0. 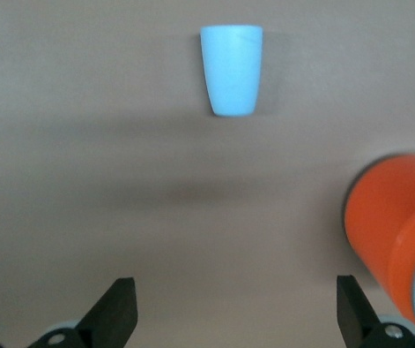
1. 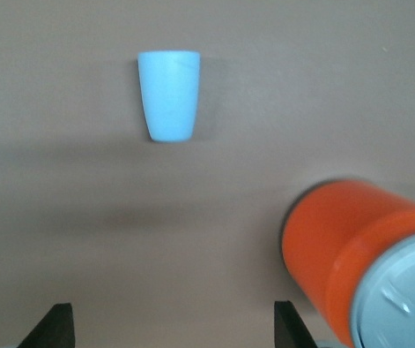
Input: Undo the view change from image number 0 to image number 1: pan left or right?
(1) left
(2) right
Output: (1) left
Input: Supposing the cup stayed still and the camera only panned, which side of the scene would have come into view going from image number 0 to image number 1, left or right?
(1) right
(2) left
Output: (1) right
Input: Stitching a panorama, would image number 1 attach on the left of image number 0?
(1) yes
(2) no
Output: (2) no
